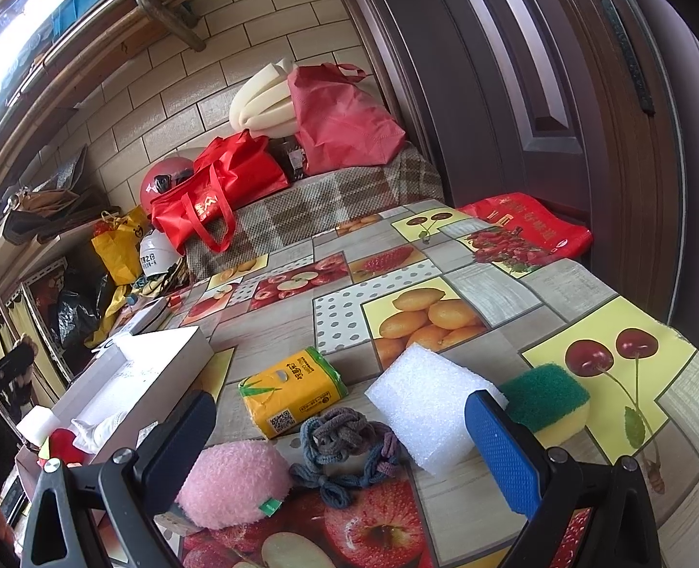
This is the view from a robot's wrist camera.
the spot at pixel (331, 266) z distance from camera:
47 centimetres.
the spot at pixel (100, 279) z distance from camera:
84 centimetres.
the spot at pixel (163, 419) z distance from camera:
24 centimetres.
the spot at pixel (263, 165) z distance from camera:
73 centimetres.
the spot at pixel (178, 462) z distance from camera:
7 centimetres.
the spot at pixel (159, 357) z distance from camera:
36 centimetres.
